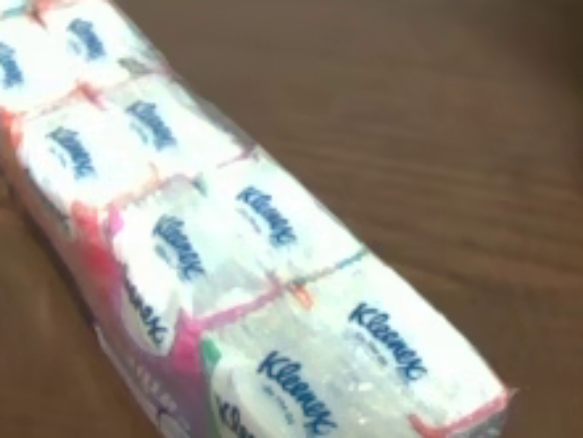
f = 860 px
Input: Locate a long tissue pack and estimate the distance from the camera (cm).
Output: (214, 302), 20.7 centimetres
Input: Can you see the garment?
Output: nope
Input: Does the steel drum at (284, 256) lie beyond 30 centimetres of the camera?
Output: no steel drum in this image
